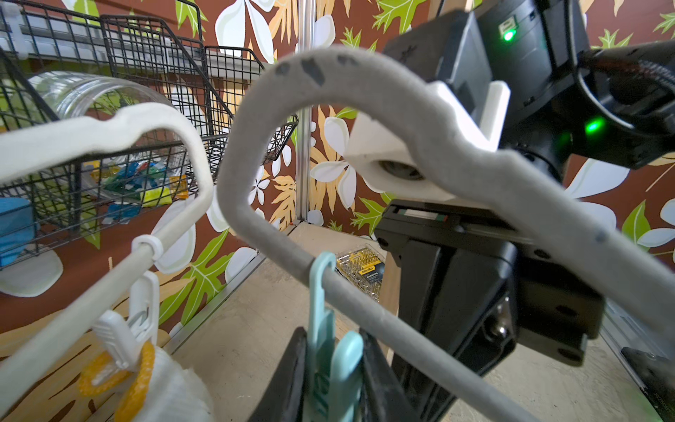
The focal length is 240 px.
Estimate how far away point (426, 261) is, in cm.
11.3
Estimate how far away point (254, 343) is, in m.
0.386
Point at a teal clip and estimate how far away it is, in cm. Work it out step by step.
Position in the image: (334, 375)
Edges: (307, 336), (362, 339)
Apparent size = sqrt((362 - 307)^2 + (339 - 336)^2) = 55 px
Actual size: about 1.8 cm
Depth = focal length * actual size / apparent size = 240 * 1.8 / 55 = 7.9 cm
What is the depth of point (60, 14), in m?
0.197
